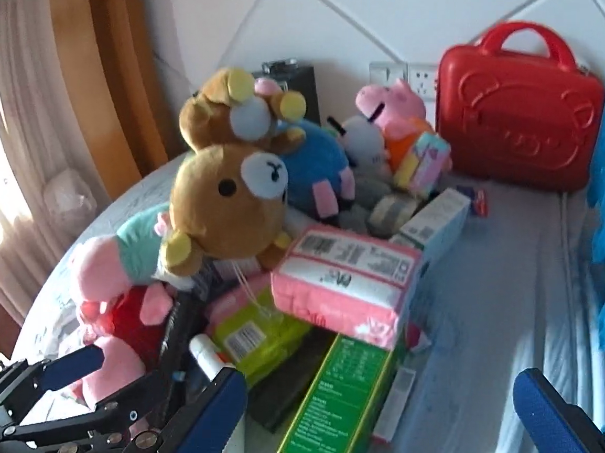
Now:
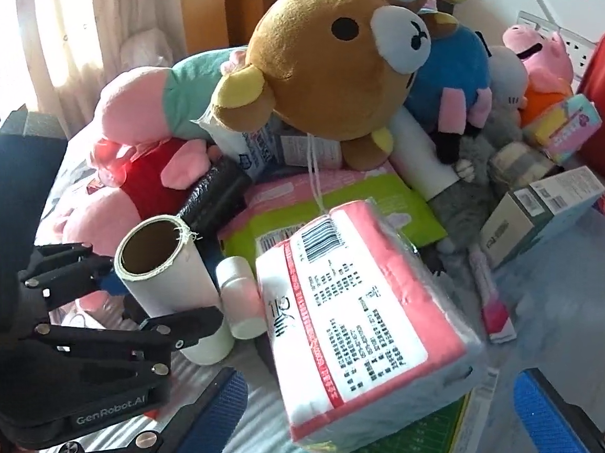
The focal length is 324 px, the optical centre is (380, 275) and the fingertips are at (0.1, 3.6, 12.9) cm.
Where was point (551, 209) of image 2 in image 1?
[421, 242]
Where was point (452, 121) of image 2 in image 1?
[327, 207]
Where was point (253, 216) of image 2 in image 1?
[215, 327]
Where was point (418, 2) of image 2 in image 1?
[269, 132]
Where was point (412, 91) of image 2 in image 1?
[291, 196]
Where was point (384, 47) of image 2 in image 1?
[256, 190]
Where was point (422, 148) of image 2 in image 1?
[313, 233]
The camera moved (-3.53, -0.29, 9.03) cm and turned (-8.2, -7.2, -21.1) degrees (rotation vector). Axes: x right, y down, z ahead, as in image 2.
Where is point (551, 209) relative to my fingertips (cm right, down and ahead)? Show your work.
In image 1: (421, 242)
Lens distortion: too large to triangulate
Depth ≈ 22.8 cm
Right of the camera ≈ 13.6 cm
Down from the camera ≈ -5.2 cm
From the fingertips = (right, down, depth) − fingertips = (13.6, -5.2, 22.8) − (0.1, 3.6, 12.9) = (13.5, -8.8, 9.9) cm
Between the fingers? no
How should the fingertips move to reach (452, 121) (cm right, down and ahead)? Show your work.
In image 1: (327, 207)
Lens distortion: too large to triangulate
Depth ≈ 23.6 cm
Right of the camera ≈ 5.9 cm
Down from the camera ≈ -12.4 cm
From the fingertips = (right, down, depth) − fingertips = (5.9, -12.4, 23.6) − (0.1, 3.6, 12.9) = (5.8, -16.0, 10.7) cm
Between the fingers? no
